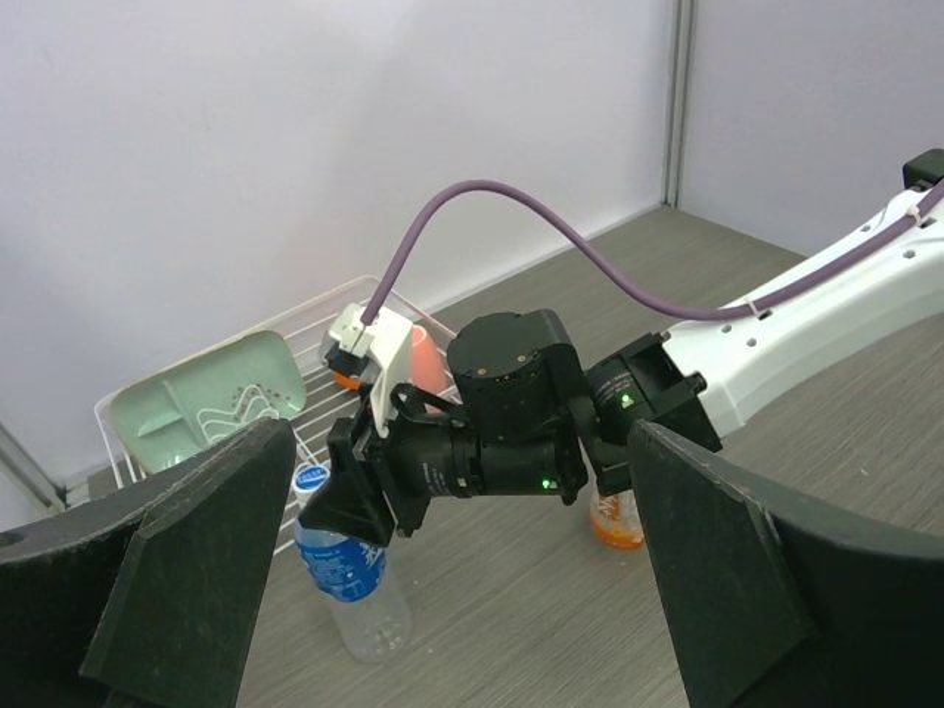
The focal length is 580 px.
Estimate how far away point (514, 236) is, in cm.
103.6
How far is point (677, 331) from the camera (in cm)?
36.7
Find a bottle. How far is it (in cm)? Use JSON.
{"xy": [348, 568], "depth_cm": 44.6}
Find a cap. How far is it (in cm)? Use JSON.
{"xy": [310, 478], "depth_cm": 43.8}
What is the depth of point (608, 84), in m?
0.995
